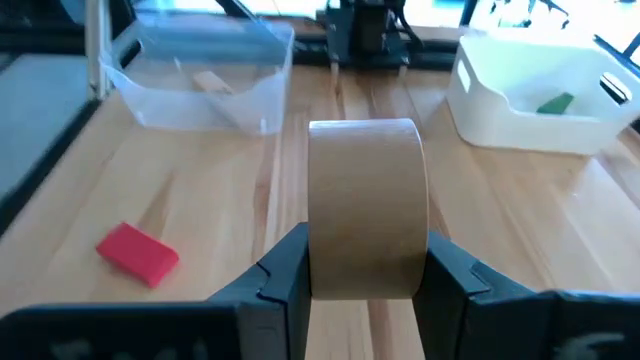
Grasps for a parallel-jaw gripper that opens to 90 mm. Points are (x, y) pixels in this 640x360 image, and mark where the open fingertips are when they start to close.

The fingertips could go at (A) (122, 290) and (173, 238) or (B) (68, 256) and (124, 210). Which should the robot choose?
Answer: A

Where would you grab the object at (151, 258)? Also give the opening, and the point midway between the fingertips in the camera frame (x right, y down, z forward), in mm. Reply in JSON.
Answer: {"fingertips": [[112, 282], [163, 234]], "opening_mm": 53, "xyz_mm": [-159, 65, 273]}

